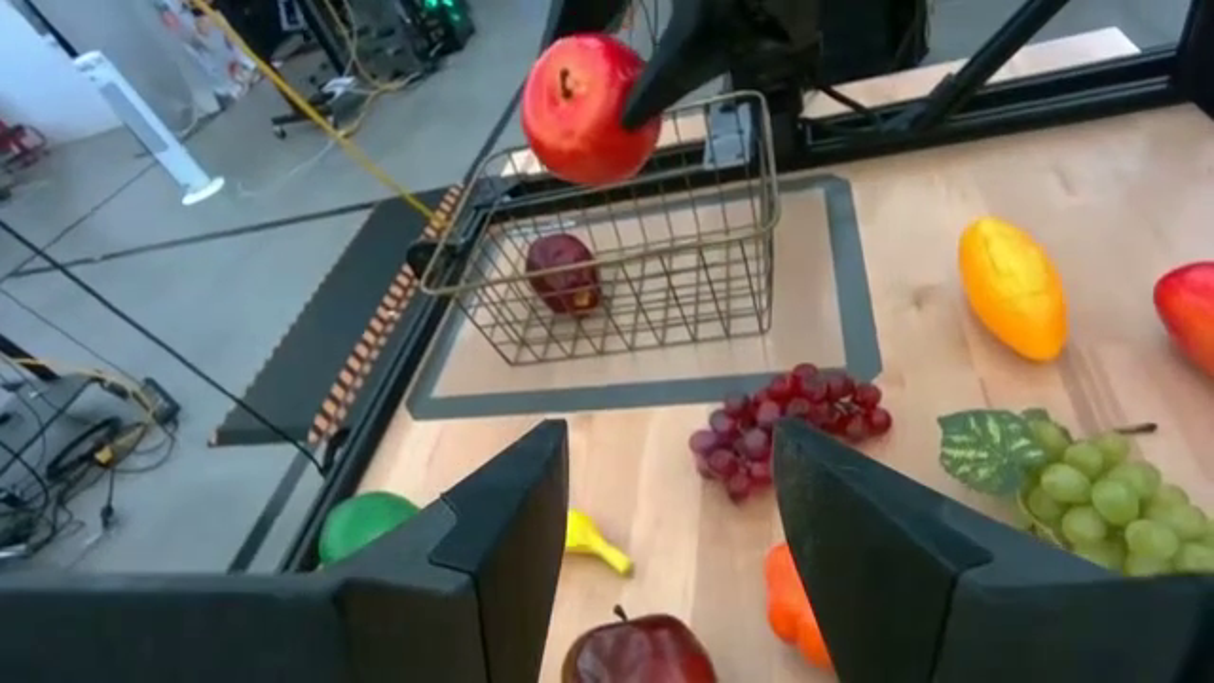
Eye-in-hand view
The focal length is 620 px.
The crinkled orange fruit seen at column 1010, row 276, when compared with the red round toy apple seen at column 592, row 152 in the photo, sits on the right.
If the robot picked up the crinkled orange fruit seen at column 1010, row 276, it would carry it to the dark red apple seen at column 566, row 287 by moving it to the left in the frame.
the red round toy apple seen at column 592, row 152 is the destination; in depth from the camera, the dark red apple seen at column 566, row 287 goes closer
In this shot, the vertical image direction of the red round toy apple seen at column 592, row 152 with respect to the crinkled orange fruit seen at column 1010, row 276 is up.
Sliding the red round toy apple seen at column 592, row 152 over to the dark red apple seen at column 566, row 287 would move it in the image in this vertical direction: down.
